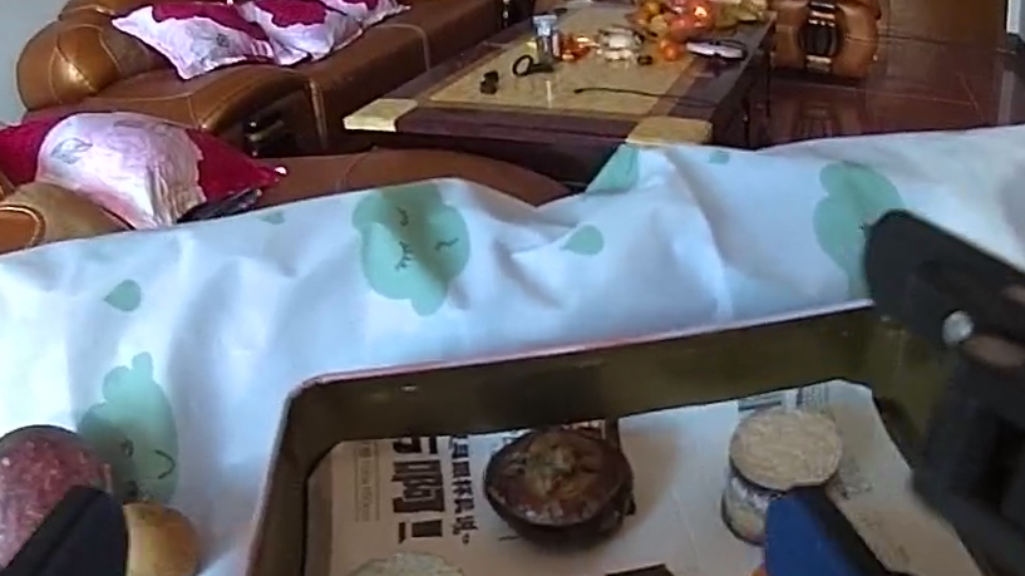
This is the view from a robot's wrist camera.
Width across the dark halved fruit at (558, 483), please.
1.7 inches
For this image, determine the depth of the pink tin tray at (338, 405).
9.1 inches
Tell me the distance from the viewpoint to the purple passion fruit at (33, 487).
8.1 inches
